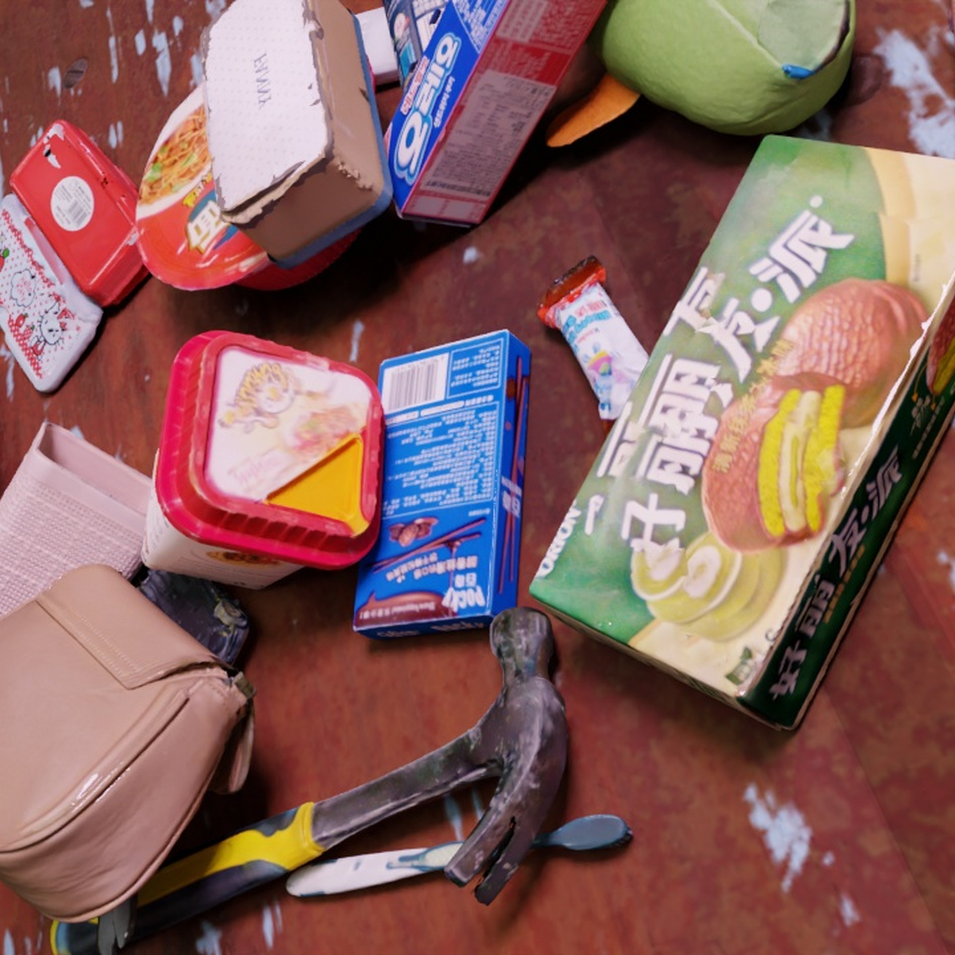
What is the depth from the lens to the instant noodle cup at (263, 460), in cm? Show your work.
Edges: (249, 334), (249, 588)
Physical size across the view ≈ 13.5 cm
Size in pixels = 588 - 334 = 254 px
Focal length ≈ 1220 px
Distance from the camera = focal length · physical size / size in pixels = 1220 · 13.5 / 254 = 64.8 cm
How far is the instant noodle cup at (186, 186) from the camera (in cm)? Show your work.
Edges: (170, 114), (330, 266)
Physical size across the view ≈ 14.2 cm
Size in pixels = √((330 - 170)² + (266 - 114)²) = 221 px
Distance from the camera = focal length · physical size / size in pixels = 1220 · 14.2 / 221 = 78.4 cm
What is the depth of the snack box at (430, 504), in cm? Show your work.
Edges: (460, 340), (436, 633)
Physical size across the view ≈ 15.4 cm
Size in pixels = √((460 - 436)² + (633 - 340)²) = 294 px
Distance from the camera = focal length · physical size / size in pixels = 1220 · 15.4 / 294 = 63.9 cm
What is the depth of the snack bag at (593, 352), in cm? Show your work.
Edges: (554, 281), (626, 404)
Physical size across the view ≈ 7.1 cm
Size in pixels = √((626 - 554)² + (404 - 281)²) = 143 px
Distance from the camera = focal length · physical size / size in pixels = 1220 · 7.1 / 143 = 60.6 cm
